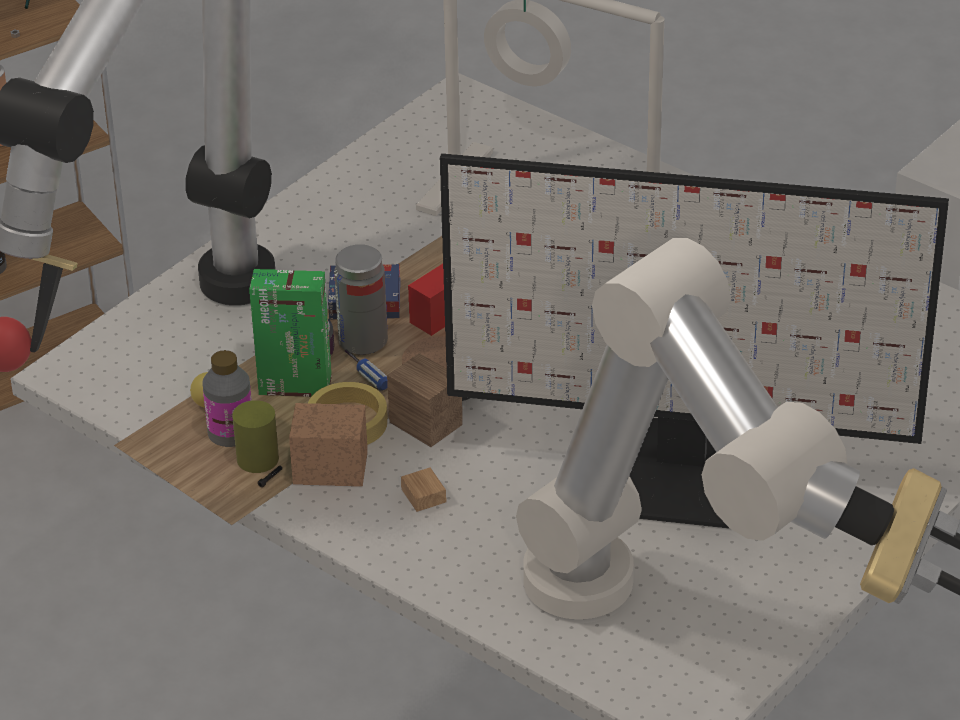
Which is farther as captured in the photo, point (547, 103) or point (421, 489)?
point (547, 103)

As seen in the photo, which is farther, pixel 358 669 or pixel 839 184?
pixel 839 184

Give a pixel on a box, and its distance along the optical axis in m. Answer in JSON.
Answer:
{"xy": [328, 444], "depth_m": 3.118}

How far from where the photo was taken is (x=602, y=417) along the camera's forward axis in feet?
9.14

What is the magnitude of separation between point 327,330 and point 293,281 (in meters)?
0.09

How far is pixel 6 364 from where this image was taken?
2.95m

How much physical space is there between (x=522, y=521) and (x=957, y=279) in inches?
65.68

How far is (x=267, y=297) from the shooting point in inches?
125.60

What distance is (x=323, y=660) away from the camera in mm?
4106

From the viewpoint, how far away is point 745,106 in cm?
522.7

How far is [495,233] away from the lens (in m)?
2.99

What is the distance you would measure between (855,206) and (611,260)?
10.88 inches

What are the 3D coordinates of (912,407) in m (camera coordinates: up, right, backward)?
(-0.053, 0.479, -3.037)

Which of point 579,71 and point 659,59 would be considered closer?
point 659,59

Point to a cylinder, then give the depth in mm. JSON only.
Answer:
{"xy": [255, 436], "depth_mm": 3143}

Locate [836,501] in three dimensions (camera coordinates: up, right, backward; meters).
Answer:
(-0.129, 0.326, -2.505)

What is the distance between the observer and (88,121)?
2.89m

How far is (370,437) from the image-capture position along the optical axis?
3209mm

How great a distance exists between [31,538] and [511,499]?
140.8cm
